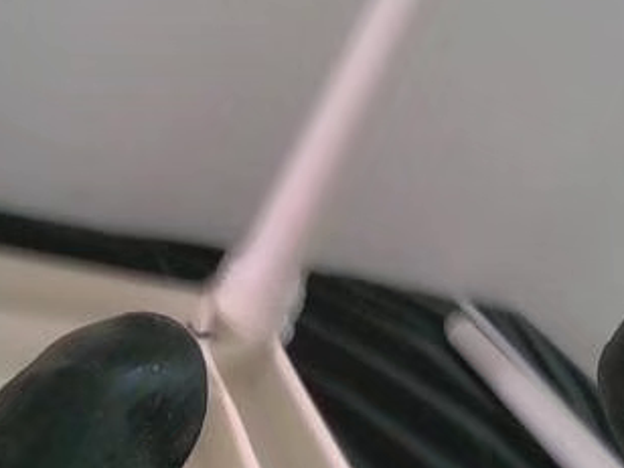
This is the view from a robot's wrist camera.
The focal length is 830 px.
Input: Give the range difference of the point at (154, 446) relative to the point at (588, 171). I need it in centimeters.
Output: -74.4 centimeters
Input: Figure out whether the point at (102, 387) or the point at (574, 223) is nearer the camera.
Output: the point at (102, 387)
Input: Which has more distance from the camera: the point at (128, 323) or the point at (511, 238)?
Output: the point at (511, 238)
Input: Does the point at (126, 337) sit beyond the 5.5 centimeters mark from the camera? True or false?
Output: true
